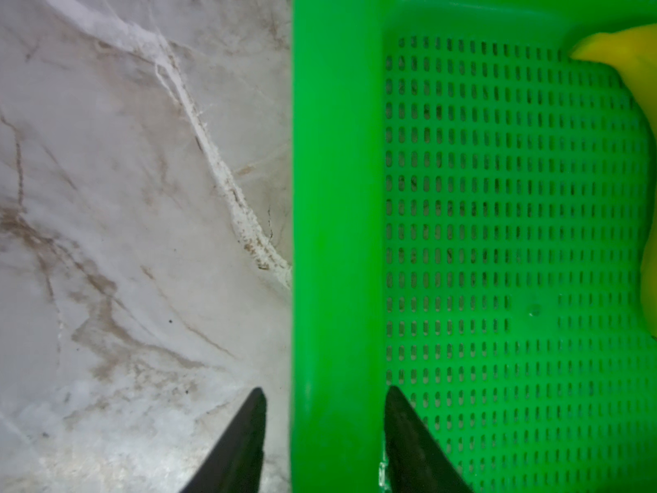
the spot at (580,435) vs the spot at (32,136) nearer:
spot at (32,136)
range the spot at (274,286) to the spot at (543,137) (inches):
6.4
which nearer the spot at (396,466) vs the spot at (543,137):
spot at (396,466)
